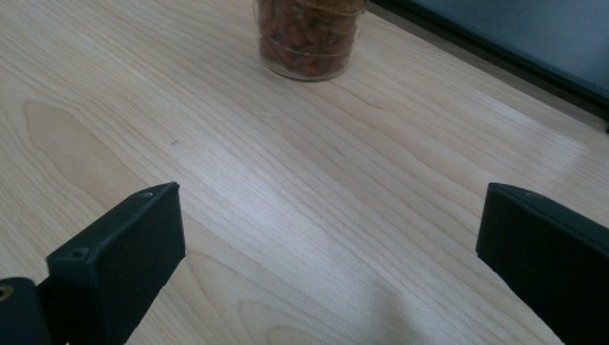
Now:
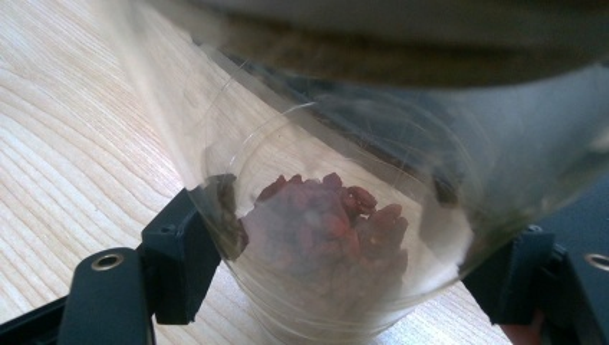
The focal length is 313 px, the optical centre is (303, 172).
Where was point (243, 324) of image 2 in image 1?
[249, 63]
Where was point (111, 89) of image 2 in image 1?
out of view
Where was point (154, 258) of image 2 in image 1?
on the gripper
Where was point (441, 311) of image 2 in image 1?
[390, 69]
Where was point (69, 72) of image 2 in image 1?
out of view
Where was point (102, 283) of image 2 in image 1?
on the gripper
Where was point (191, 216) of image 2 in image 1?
on the gripper
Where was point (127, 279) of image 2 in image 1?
on the gripper
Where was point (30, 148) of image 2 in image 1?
out of view
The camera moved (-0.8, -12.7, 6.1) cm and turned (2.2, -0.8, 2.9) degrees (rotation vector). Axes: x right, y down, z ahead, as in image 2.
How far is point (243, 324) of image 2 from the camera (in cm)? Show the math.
Match in image 1: (249, 63)
Lens distortion: small
Without the rotation = (249, 63) rotated by (-2.2, 0.8, -2.9) degrees = (249, 79)
Shift in y = 79 − 324 = -245 px
Pixels from centre = 79 − 172 = -93 px
Depth = (focal length × move down − pixels from centre × move ahead) ÷ shift = (313 × (-12.7) − (-93) × 6.1) ÷ (-245) = (-3975.1 − (-567.3)) ÷ (-245) = -3407.8 ÷ (-245) = 13.9 cm
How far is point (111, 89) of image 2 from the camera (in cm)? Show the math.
Match in image 1: out of view, so can't triangulate
Estimated depth ≈ 22.2 cm
